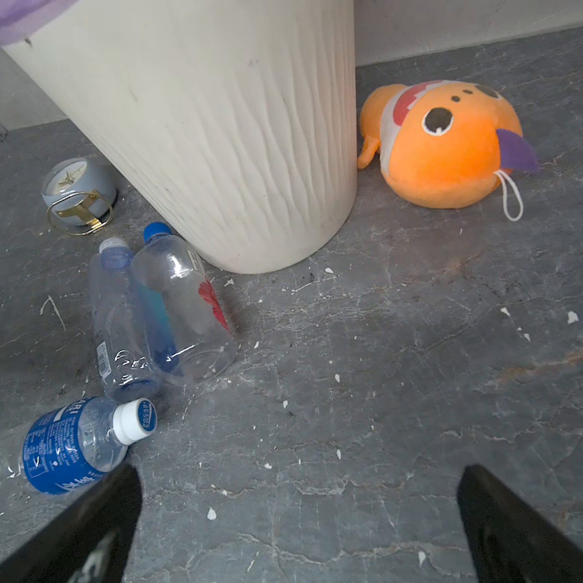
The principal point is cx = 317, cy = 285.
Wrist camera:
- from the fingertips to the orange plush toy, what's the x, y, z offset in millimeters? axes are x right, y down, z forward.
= [115, -171, 165]
